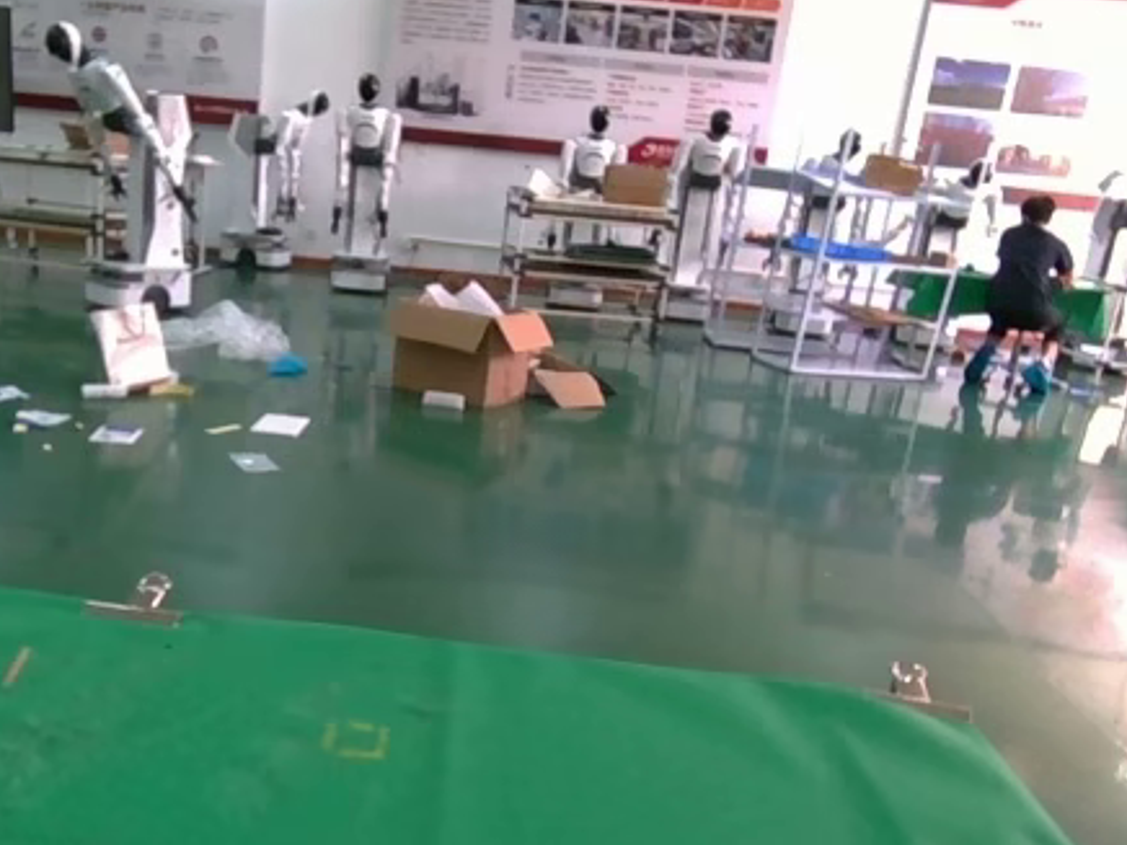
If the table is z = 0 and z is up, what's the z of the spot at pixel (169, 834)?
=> 0.0 inches
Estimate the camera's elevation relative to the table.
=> 14.3 inches
